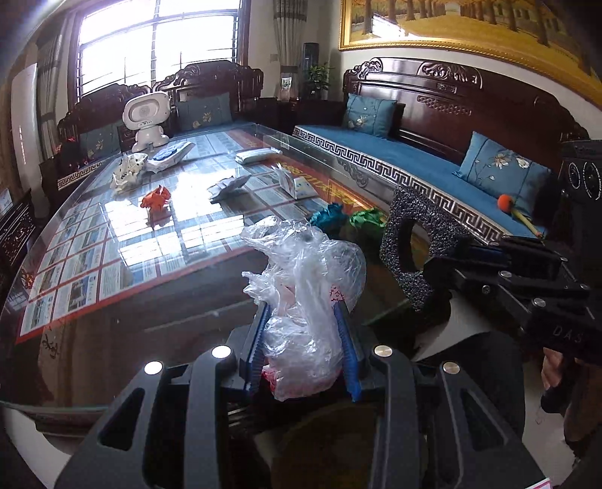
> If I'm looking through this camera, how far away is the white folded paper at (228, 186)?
It's about 42.8 cm away.
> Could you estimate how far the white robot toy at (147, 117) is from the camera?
That's 80.5 cm.
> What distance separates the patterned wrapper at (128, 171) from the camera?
That's 48.9 cm.
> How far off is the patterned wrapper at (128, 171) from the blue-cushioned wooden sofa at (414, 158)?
Roughly 131.1 cm.
